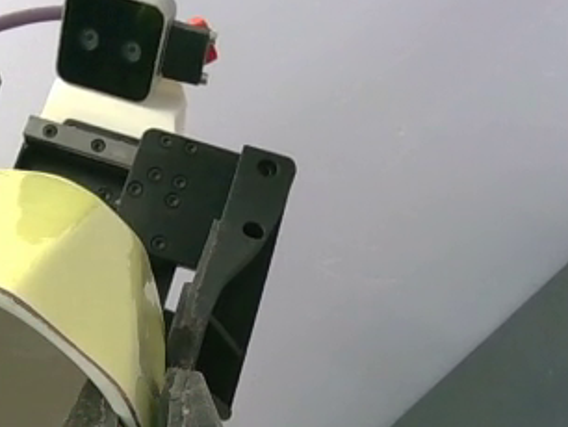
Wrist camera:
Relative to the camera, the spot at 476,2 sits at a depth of 71.2 cm.
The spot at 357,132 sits 71.5 cm from the camera.
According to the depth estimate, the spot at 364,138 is 71.7 cm from the camera.
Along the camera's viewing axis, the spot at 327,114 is 71.0 cm out.
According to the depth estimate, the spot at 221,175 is 28.4 cm from the camera.
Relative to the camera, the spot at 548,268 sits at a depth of 75.4 cm.
